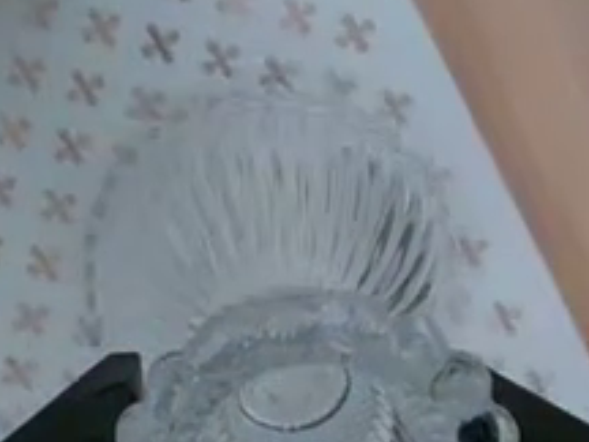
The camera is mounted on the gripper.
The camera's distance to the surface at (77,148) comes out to sixteen centimetres.
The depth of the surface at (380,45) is seventeen centimetres.
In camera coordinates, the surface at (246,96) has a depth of sixteen centimetres.
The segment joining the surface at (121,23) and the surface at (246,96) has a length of three centimetres.
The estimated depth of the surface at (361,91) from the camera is seventeen centimetres.
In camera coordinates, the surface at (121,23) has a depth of sixteen centimetres.
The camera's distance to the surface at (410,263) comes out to seventeen centimetres.
